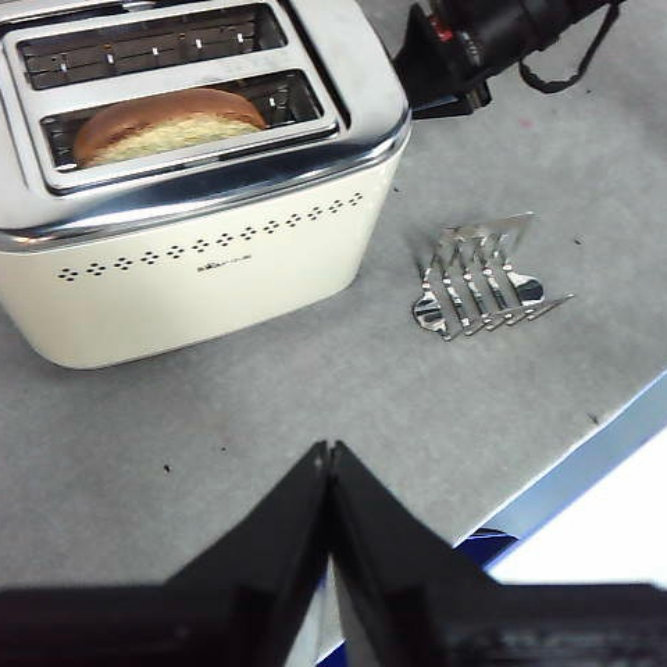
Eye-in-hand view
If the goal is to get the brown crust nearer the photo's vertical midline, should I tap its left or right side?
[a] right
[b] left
[b] left
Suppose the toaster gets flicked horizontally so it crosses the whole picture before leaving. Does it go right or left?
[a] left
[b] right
[b] right
